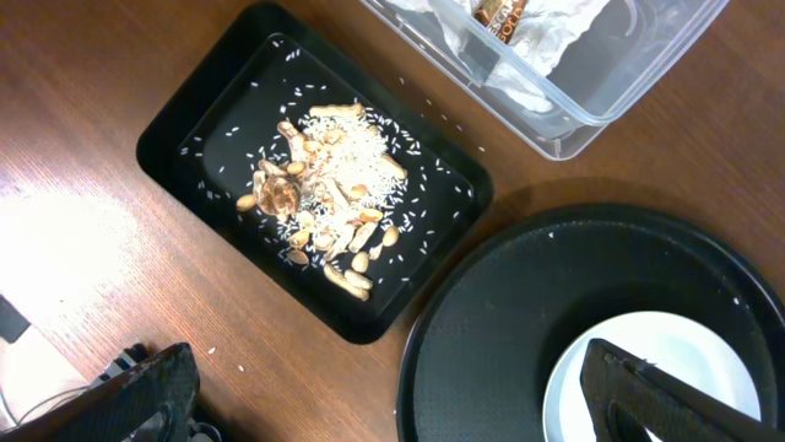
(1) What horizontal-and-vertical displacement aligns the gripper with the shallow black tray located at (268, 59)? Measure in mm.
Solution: Left: 121 millimetres and up: 45 millimetres.
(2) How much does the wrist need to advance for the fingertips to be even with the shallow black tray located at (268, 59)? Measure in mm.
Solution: Roughly 339 millimetres.
